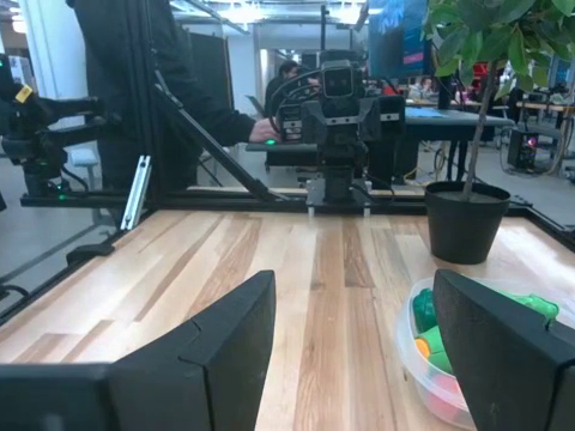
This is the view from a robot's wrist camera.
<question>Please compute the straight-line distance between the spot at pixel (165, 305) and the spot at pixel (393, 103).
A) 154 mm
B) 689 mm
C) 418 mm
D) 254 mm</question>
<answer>C) 418 mm</answer>
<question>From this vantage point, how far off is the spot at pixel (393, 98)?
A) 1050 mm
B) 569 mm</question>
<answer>B) 569 mm</answer>
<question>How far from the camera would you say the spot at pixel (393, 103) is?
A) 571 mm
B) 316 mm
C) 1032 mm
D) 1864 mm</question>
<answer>A) 571 mm</answer>
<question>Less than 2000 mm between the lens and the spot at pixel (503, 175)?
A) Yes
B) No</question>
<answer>B) No</answer>
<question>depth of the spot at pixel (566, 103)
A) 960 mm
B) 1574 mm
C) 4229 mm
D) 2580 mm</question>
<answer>C) 4229 mm</answer>
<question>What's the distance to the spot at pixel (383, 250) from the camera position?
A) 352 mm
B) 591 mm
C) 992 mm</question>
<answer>B) 591 mm</answer>
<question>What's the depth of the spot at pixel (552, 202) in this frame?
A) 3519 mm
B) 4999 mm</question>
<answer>A) 3519 mm</answer>
